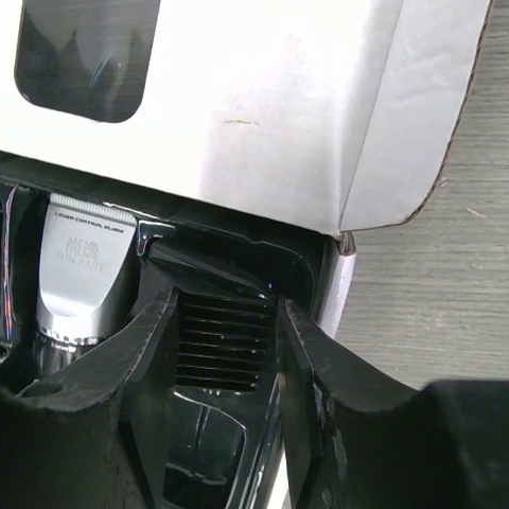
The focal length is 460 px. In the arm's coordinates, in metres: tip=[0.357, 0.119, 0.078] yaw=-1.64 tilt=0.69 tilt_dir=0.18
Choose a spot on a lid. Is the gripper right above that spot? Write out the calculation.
Lid: pixel (277, 117)
Going straight down, the gripper lands at: (237, 299)
Error right in the image: about 0.013 m
Error up in the image: about 0.060 m
Image right, in the arm's axes = (cos(yaw), sin(yaw)) = (cos(-1.64), sin(-1.64)) = (-0.069, -0.998)
Image up, in the arm's axes = (-sin(yaw), cos(yaw)) = (0.998, -0.069)
Move = error right * image right + error up * image up = 0.013 * (-0.069, -0.998) + 0.060 * (0.998, -0.069) = (0.059, -0.017) m
Goal = tip + move = (0.357, 0.119) + (0.059, -0.017) = (0.416, 0.102) m
Length of the move = sqrt(0.059^2 + (-0.017)^2) = 0.061 m
Lined up (within 0.02 m)? 0.061 >= 0.02, so no
